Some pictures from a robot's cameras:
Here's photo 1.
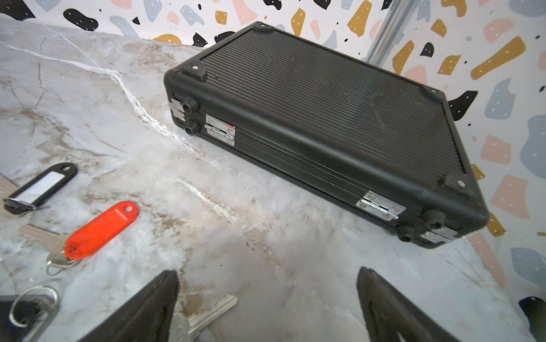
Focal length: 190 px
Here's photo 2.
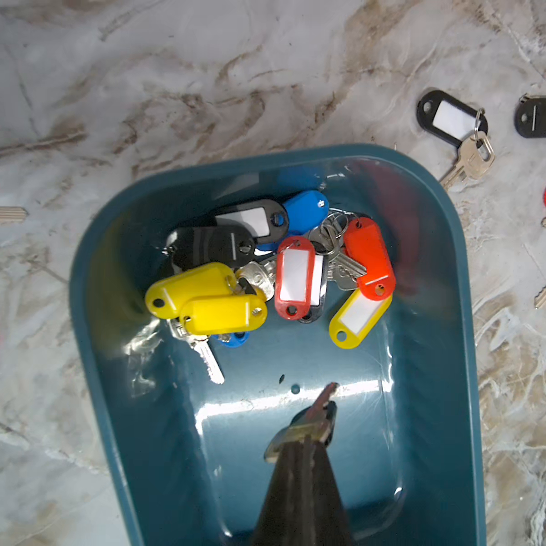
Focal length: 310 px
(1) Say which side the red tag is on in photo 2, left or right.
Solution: right
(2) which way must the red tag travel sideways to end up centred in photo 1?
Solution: right
